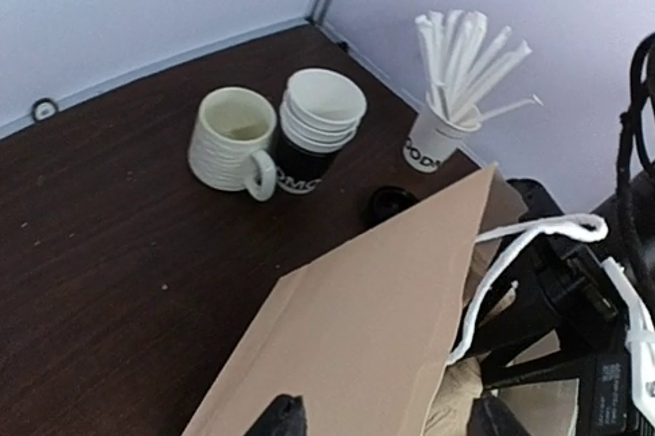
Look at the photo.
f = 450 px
Query: How long is the white ceramic mug located at x=234, y=125 in actual size (inches)? Format: JSON
Result: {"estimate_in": 4.9}
Query: Estimate how far from the lens the white ceramic mug located at x=234, y=125 is. I need it in inches. Format: JSON
Result: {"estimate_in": 20.8}
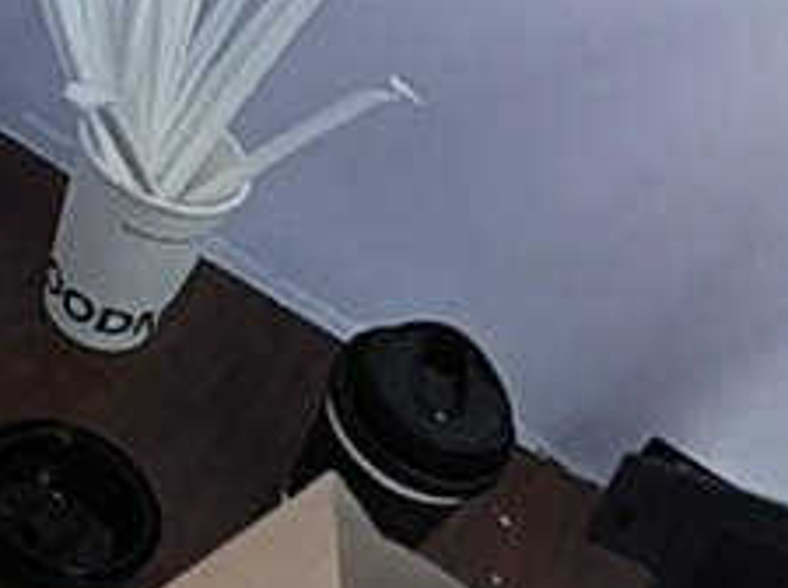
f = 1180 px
Query: Estimate how far from the lens the black lid located at x=415, y=393 is. I need it in inches. Format: JSON
Result: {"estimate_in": 19.5}
